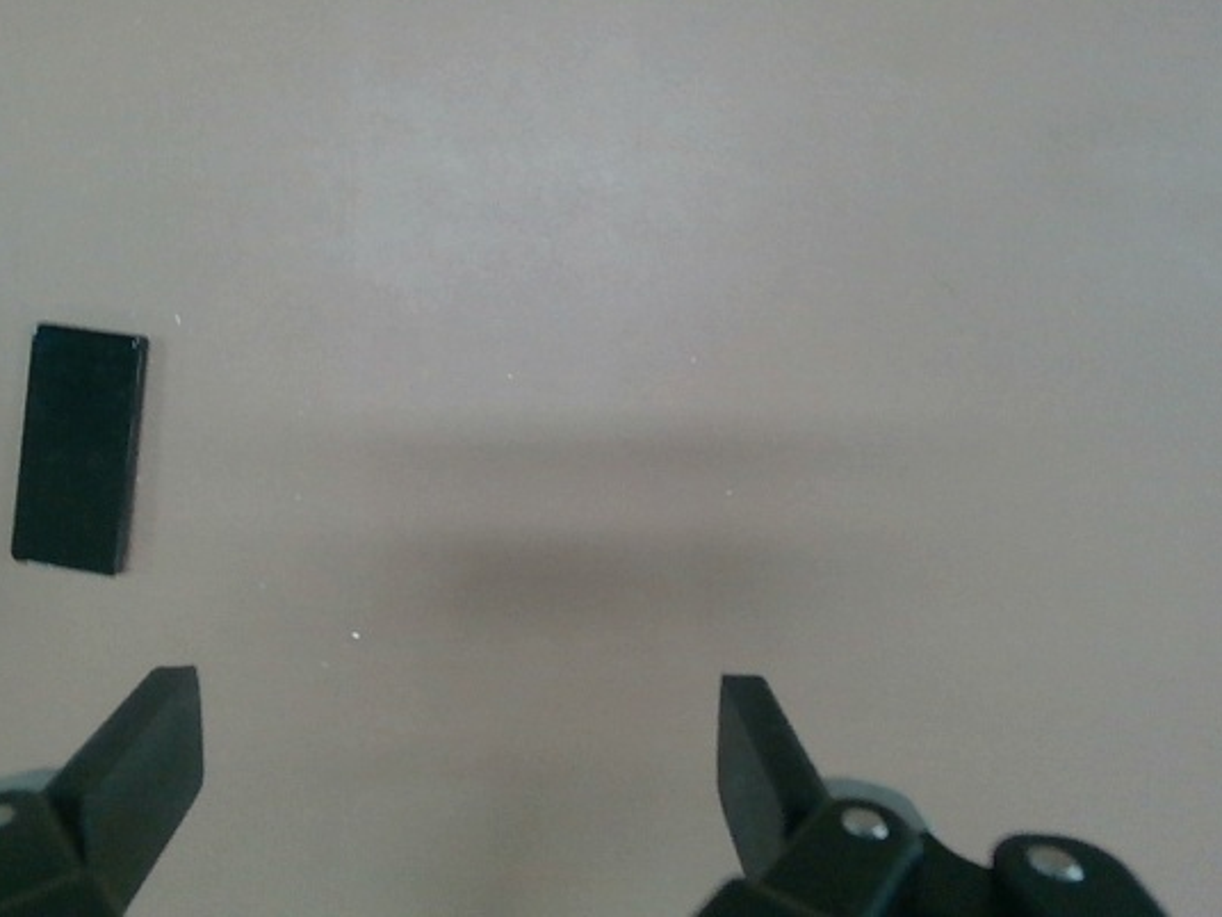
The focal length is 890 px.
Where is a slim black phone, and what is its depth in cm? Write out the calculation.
Location: (83, 391)
Edge pixels: (68, 567), (91, 331)
Span in pixels = sqrt((91 - 68)^2 + (567 - 331)^2) = 237 px
Actual span ≈ 15.6 cm
Distance = focal length * actual span / span in pixels = 890 * 15.6 / 237 = 58.6 cm
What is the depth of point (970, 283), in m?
0.54
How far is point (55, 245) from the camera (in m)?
0.56
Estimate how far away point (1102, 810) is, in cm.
57.2
